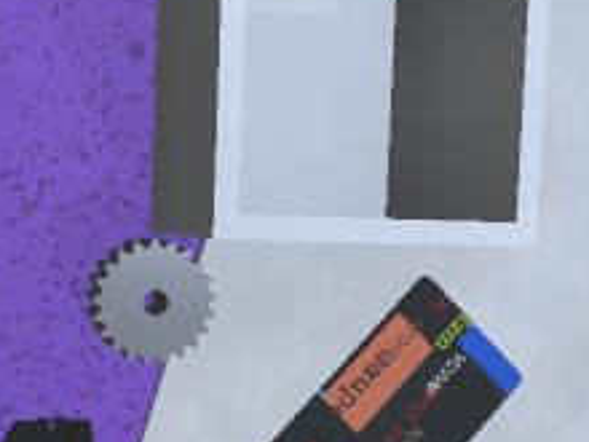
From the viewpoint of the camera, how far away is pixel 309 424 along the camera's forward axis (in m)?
0.287

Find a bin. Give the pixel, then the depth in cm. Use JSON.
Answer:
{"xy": [352, 52], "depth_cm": 28.8}

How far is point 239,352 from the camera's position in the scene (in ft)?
0.915

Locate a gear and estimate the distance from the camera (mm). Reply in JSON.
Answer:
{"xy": [167, 306], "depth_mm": 250}

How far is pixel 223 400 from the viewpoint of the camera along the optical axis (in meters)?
0.277

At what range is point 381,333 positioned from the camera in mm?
296

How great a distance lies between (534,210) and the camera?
229 millimetres

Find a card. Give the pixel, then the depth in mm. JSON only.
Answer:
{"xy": [392, 419], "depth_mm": 298}
